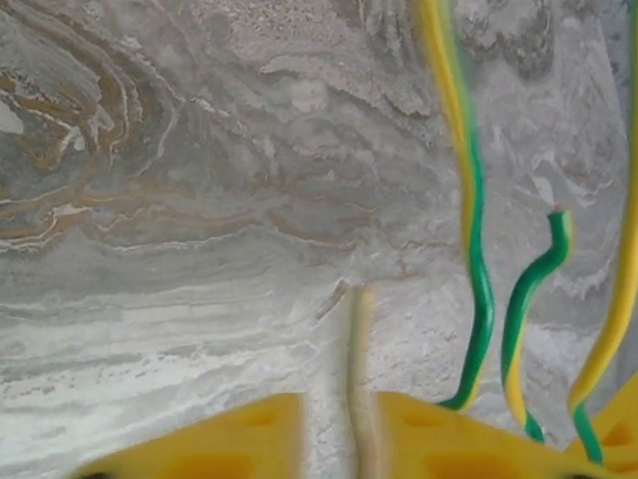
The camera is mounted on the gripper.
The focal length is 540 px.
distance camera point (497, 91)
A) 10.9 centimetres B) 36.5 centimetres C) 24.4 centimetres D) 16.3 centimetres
B)
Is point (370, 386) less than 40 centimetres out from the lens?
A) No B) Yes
B)
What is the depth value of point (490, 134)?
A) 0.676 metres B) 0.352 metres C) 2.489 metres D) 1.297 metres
B)
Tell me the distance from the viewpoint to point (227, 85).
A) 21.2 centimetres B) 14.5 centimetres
A)
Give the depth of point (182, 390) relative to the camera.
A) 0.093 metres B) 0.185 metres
B)
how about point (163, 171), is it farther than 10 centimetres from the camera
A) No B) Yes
B)
